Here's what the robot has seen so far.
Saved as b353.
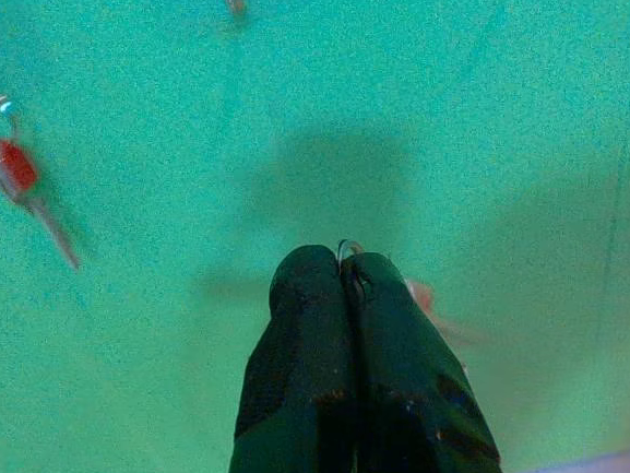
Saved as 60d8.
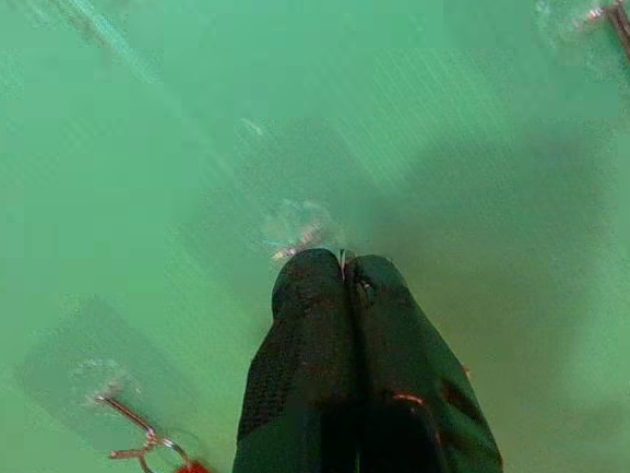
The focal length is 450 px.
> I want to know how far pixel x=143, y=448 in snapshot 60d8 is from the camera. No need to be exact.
Somewhere near 161 mm.
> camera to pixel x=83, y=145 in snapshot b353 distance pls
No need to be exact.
About 165 mm from the camera.
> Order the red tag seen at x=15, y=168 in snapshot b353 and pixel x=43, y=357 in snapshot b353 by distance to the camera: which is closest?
The red tag seen at x=15, y=168 in snapshot b353 is closer.
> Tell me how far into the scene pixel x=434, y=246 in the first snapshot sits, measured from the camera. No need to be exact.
The camera is 199 mm from pixel x=434, y=246 in the first snapshot.
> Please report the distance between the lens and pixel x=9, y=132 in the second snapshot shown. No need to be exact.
Depth: 113 mm.
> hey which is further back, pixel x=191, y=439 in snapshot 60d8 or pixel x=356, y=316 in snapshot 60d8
I think pixel x=191, y=439 in snapshot 60d8.
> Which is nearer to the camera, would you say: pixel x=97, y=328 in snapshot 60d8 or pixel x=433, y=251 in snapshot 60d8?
Closer: pixel x=433, y=251 in snapshot 60d8
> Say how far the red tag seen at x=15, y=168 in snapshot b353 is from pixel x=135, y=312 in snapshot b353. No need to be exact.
That's roughly 80 mm.
